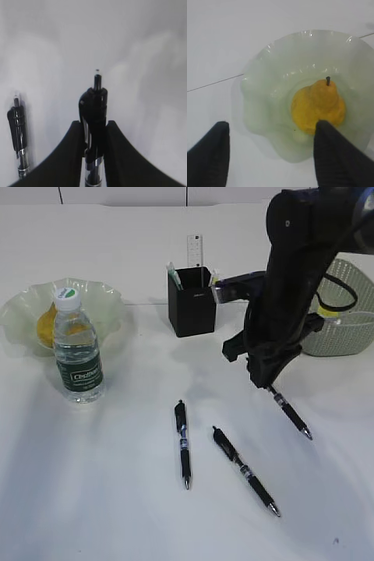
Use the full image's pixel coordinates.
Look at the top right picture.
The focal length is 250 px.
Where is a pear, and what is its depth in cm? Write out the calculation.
Location: (318, 107)
Edges: (292, 120), (341, 97)
Size in the image = sqrt((341 - 292)^2 + (120 - 97)^2) = 54 px
Real size: about 7.5 cm
Distance from the camera = focal length * real size / size in the image = 250 * 7.5 / 54 = 34.7 cm
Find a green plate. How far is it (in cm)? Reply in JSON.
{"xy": [266, 73], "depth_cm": 41.6}
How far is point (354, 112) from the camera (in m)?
0.376
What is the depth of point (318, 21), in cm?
51.4
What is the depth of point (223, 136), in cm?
10.5
